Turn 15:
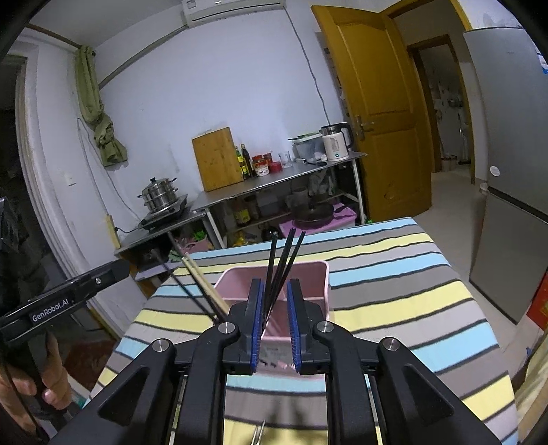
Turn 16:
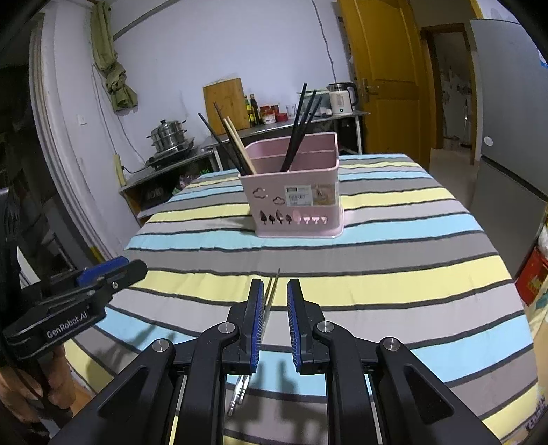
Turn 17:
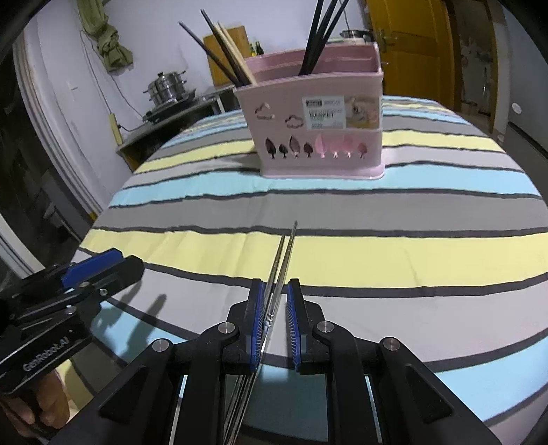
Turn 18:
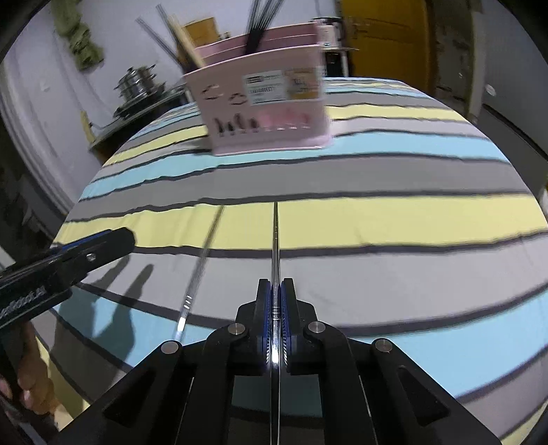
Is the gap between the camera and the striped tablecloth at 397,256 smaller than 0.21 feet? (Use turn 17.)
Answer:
Nope.
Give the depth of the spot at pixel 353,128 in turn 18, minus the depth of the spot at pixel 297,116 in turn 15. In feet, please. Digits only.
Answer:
-4.4
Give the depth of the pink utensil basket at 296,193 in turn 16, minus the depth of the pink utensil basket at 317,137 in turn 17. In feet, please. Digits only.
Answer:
0.3
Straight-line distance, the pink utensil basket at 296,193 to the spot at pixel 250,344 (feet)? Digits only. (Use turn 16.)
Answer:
0.8
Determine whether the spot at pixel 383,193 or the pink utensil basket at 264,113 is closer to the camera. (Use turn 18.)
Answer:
spot at pixel 383,193
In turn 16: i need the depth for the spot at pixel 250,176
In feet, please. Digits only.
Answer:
1.0
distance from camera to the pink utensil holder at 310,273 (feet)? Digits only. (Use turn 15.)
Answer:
0.9
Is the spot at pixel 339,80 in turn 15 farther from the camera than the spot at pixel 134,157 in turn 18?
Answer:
Yep.
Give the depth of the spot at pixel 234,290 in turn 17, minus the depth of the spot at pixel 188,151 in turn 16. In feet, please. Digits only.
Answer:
-3.9
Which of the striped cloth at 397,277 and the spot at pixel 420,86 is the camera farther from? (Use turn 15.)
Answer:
spot at pixel 420,86
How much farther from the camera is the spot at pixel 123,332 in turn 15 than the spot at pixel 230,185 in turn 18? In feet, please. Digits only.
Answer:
2.7
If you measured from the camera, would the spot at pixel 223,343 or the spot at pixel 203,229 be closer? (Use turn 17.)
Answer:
spot at pixel 223,343
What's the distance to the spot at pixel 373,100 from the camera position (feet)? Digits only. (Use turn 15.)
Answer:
4.2
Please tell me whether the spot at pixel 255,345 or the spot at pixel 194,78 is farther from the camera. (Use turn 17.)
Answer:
spot at pixel 194,78
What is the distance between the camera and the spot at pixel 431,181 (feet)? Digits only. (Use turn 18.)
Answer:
0.5
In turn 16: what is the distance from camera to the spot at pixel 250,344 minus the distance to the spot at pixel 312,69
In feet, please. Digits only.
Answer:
-4.6
